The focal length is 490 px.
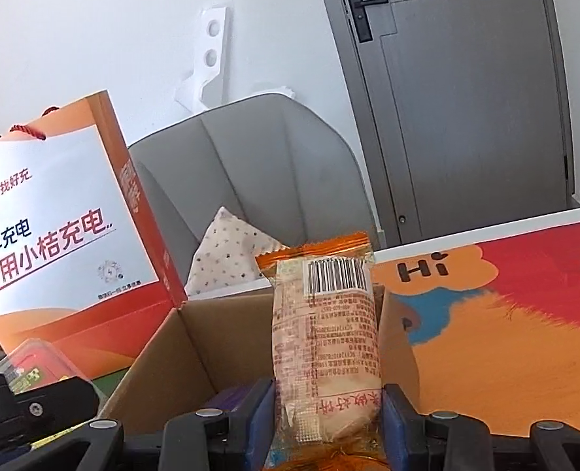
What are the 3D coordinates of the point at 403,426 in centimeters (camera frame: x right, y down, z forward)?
(2.4, 4.1, 9.8)

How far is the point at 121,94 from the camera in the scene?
1891 mm

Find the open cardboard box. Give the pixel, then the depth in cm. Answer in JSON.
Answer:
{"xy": [182, 361], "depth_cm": 33.0}

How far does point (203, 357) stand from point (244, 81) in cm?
164.2

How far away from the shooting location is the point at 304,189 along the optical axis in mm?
972

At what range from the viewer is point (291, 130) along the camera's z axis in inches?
37.77

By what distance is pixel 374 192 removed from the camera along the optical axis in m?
1.973

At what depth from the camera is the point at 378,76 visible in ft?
5.840

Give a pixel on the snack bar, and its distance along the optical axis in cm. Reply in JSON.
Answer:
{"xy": [326, 341], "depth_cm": 14.5}

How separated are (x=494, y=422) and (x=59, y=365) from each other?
0.328 meters

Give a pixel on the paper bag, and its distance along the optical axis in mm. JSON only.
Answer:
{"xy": [51, 243], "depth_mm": 420}

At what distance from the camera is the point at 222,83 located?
1773mm

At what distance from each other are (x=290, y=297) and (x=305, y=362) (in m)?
0.028

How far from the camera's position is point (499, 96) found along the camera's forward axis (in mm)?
1748

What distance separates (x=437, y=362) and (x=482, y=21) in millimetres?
1693

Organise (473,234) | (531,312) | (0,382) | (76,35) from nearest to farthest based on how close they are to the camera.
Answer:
(0,382), (531,312), (473,234), (76,35)

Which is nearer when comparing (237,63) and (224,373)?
(224,373)

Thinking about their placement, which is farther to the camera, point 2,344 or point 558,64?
point 558,64

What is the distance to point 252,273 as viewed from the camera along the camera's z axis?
35.40 inches

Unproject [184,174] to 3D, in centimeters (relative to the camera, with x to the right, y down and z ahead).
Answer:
(-20.2, -11.8, 92.2)
